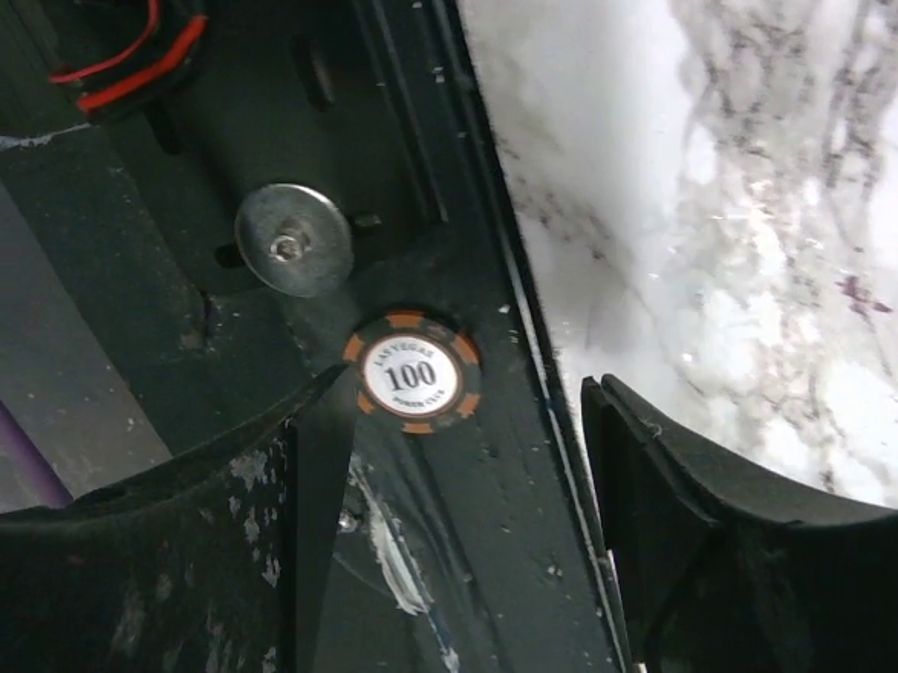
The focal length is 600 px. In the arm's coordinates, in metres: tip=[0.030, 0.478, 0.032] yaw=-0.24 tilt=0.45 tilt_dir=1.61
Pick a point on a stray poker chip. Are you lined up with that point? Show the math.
Stray poker chip: at (419, 373)
Going straight down, the gripper lands at: (481, 355)
Offset right in the image ≈ -0.018 m
Offset up in the image ≈ -0.006 m
Image right, in the arm's axes = (cos(yaw), sin(yaw)) = (cos(-0.24), sin(-0.24)) = (0.971, -0.238)
Image up, in the arm's axes = (-sin(yaw), cos(yaw)) = (0.238, 0.971)
Move = offset right · image right + offset up · image up = -0.018 · (0.971, -0.238) + (-0.006) · (0.238, 0.971) = (-0.019, -0.002) m
Goal = tip + move = (0.030, 0.478) + (-0.019, -0.002) = (0.011, 0.476) m
Length of the move = √((-0.019)² + (-0.002)²) = 0.019 m
Lined up (within 0.02 m)? 0.019 < 0.02, so yes
